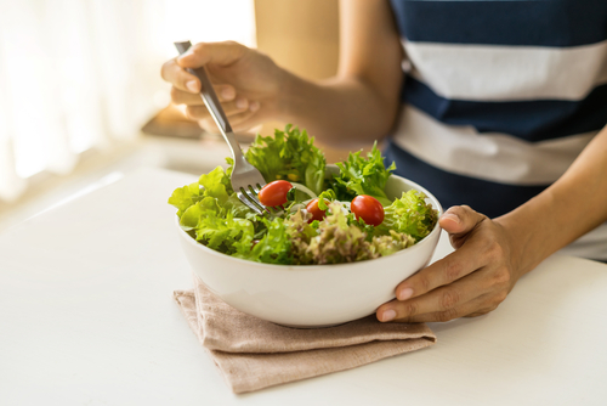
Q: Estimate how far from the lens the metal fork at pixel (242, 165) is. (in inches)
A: 26.3 inches
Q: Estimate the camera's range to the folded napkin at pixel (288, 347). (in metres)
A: 0.544 metres
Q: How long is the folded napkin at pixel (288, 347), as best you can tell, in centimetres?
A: 17.8 centimetres
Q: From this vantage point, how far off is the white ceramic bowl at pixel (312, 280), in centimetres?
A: 50.5 centimetres
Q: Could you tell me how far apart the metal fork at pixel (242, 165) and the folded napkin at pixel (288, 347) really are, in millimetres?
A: 191 millimetres
